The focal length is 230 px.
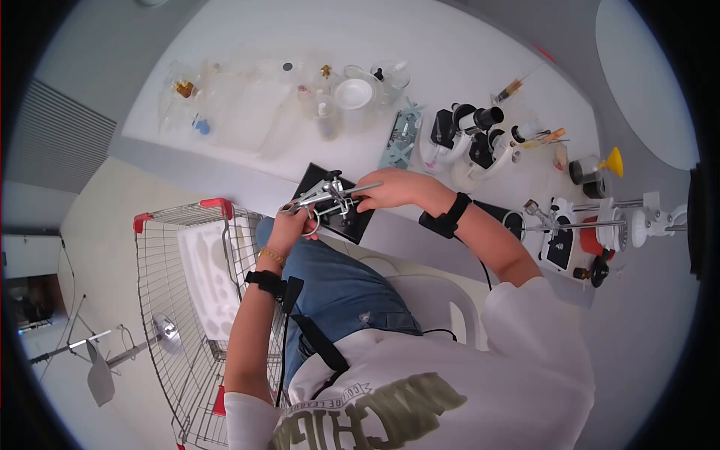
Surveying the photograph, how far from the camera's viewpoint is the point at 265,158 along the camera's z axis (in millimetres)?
566

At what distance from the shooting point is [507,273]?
1.051 feet

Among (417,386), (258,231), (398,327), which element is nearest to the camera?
(417,386)

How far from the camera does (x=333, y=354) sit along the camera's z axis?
1.129ft

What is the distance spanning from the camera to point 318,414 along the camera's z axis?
0.626 feet

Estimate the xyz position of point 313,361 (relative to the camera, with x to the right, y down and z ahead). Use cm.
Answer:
(-7.1, 24.6, 35.1)

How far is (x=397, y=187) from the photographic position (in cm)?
37.7

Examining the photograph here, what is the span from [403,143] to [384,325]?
42.1 cm

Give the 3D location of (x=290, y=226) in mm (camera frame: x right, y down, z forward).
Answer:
(-118, 8, 421)

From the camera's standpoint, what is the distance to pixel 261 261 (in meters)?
0.390

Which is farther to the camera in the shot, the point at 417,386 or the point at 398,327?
the point at 398,327

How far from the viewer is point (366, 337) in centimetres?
35.9

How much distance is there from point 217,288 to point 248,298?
0.474 m

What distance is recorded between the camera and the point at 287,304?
0.394 metres

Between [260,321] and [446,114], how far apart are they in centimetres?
57.7

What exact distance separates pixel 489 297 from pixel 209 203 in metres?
0.640

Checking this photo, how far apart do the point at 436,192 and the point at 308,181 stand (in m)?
0.332

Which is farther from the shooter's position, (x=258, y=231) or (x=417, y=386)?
(x=258, y=231)

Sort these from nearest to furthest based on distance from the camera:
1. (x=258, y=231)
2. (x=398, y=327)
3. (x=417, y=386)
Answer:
(x=417, y=386), (x=398, y=327), (x=258, y=231)

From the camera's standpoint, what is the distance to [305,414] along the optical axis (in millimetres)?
191

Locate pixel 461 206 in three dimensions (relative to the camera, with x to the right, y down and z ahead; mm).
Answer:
(174, -26, 347)

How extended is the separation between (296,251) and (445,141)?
0.451 m
